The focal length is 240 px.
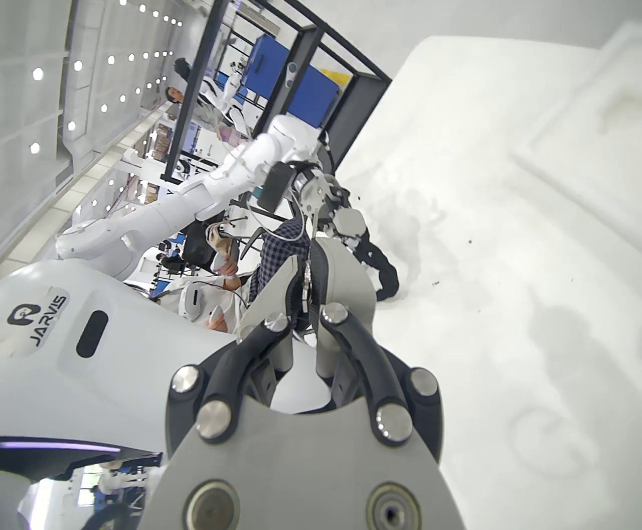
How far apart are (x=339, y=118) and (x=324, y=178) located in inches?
42.61

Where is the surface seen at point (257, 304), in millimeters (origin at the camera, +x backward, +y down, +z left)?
(-96, 20, 23)

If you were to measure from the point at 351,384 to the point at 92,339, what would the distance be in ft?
1.246

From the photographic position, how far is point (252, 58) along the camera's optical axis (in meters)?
1.980

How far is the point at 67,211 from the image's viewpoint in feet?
13.425

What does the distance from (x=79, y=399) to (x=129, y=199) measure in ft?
21.041

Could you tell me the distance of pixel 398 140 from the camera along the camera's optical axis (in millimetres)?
555

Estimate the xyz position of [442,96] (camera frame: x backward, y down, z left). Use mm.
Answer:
(-478, -332, -266)

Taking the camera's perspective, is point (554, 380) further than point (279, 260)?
No

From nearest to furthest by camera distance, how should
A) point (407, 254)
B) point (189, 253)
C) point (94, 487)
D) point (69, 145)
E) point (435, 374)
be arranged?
point (435, 374) → point (407, 254) → point (189, 253) → point (94, 487) → point (69, 145)

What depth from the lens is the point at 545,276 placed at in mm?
284

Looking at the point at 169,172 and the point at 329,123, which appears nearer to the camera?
the point at 169,172

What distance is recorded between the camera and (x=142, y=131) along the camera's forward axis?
205.54 inches

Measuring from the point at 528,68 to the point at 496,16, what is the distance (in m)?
1.287

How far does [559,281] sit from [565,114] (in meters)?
0.212

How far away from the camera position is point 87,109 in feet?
14.325

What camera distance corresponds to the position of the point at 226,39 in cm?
349.4

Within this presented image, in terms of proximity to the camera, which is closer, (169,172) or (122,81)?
(169,172)

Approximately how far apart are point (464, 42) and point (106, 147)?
707.9 cm

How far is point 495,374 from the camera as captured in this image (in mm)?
302

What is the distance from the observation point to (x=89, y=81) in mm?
4112

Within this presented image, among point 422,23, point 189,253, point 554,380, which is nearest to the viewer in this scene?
point 554,380

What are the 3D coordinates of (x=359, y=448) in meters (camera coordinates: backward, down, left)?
(-0.053, 0.044, -0.010)
